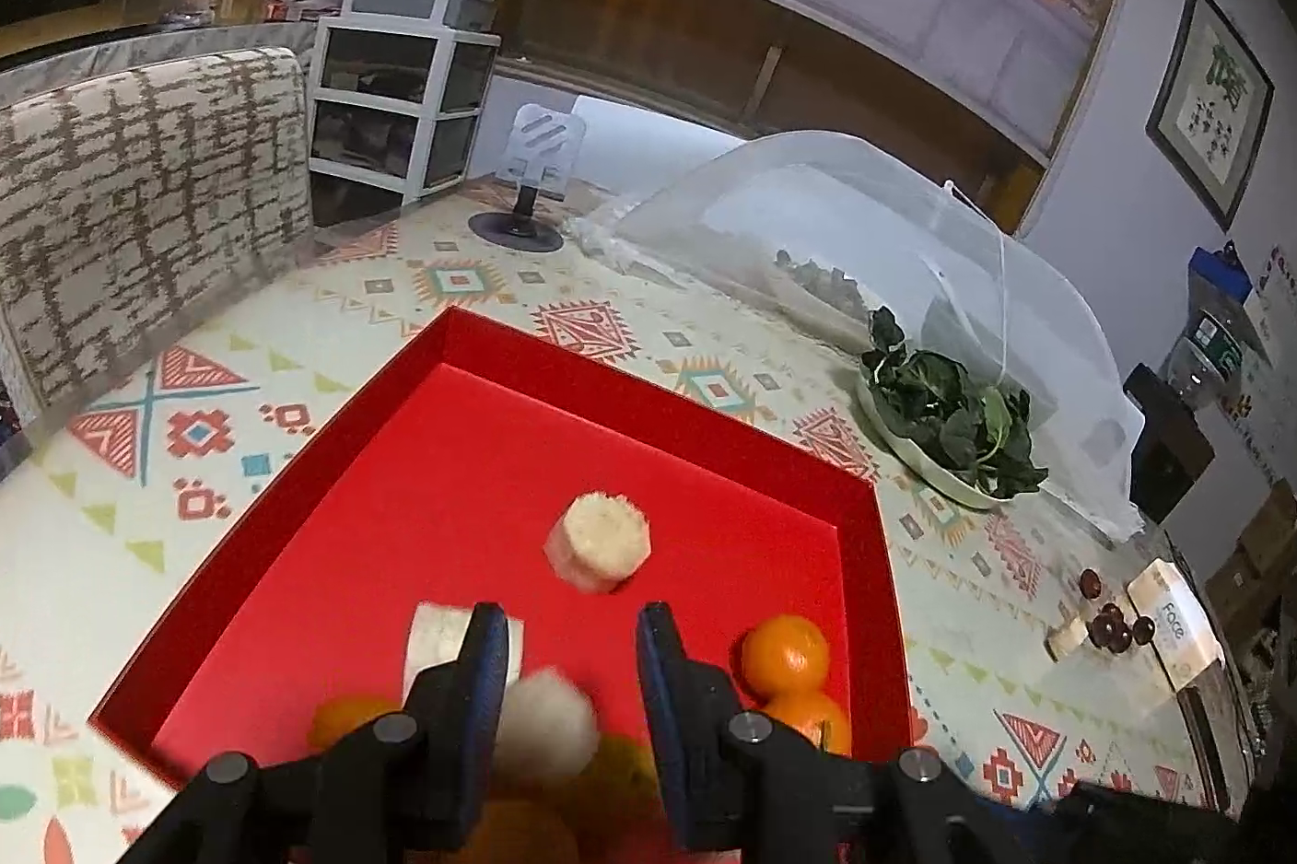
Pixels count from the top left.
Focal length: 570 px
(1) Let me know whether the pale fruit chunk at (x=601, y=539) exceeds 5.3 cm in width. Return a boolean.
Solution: False
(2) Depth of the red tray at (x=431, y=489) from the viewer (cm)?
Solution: 22 cm
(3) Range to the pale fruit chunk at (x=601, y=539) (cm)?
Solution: 20 cm
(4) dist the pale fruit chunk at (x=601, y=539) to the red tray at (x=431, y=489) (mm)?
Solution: 72 mm
